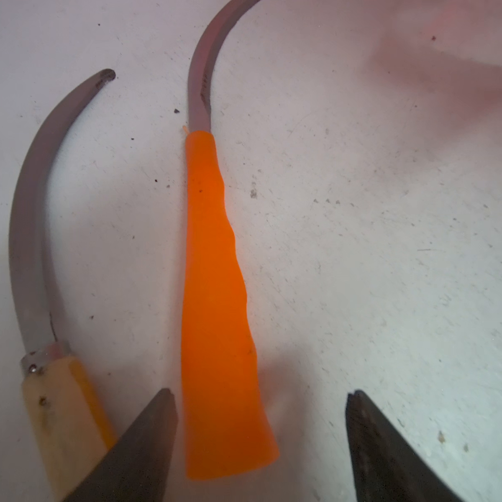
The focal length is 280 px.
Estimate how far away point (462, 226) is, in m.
0.14
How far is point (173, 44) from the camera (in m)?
0.19
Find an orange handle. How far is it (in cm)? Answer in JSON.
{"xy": [229, 434], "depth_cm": 9.6}
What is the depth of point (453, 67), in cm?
17.6
